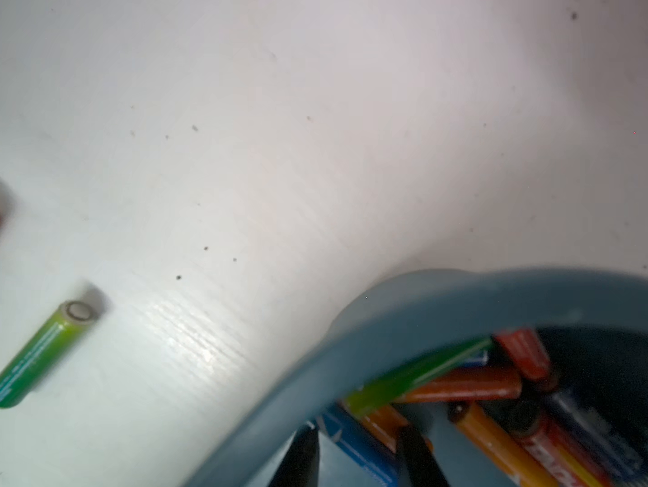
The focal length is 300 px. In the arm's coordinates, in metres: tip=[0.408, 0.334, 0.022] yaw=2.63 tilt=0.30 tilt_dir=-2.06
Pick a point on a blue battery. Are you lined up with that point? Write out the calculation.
Blue battery: pixel (363, 453)
Where the gripper would land: (352, 432)
Error right in the image ≈ 0.004 m
Error up in the image ≈ -0.007 m
Image right, in the arm's axes = (cos(yaw), sin(yaw)) = (cos(2.63), sin(2.63)) = (-0.872, 0.490)
Image up, in the arm's axes = (-sin(yaw), cos(yaw)) = (-0.490, -0.872)
Move = error right × image right + error up × image up = 0.004 × (-0.872, 0.490) + (-0.007) × (-0.490, -0.872) = (0.000, 0.008) m
Goal = tip + move = (0.408, 0.334) + (0.000, 0.008) = (0.408, 0.342) m
Distance to move = √(0.000² + 0.008²) = 0.008 m
Lined up (within 0.02 m)? 0.008 < 0.02, so yes
